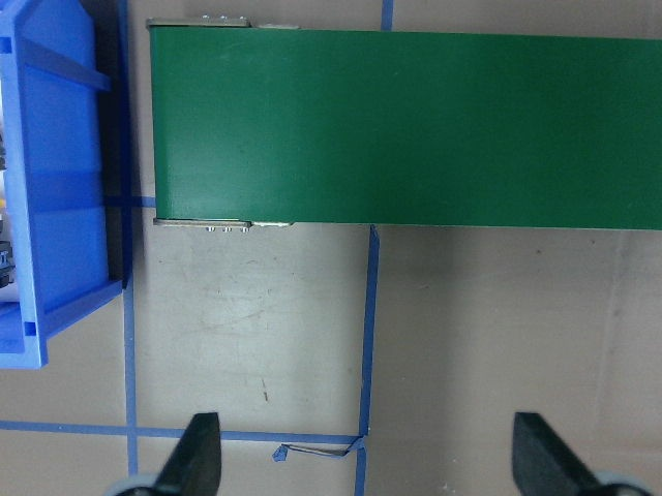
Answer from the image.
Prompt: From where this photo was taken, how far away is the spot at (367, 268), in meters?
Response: ~0.468 m

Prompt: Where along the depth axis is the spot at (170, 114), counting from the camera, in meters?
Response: ~0.379 m

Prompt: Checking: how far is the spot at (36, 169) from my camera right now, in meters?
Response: ~0.345 m

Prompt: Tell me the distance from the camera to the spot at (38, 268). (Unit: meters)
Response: ~0.336 m

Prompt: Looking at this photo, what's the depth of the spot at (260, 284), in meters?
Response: ~0.471 m

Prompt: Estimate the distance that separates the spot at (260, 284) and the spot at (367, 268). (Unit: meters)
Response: ~0.107 m

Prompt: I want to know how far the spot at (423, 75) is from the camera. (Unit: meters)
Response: ~0.376 m

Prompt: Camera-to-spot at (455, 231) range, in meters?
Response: ~0.463 m

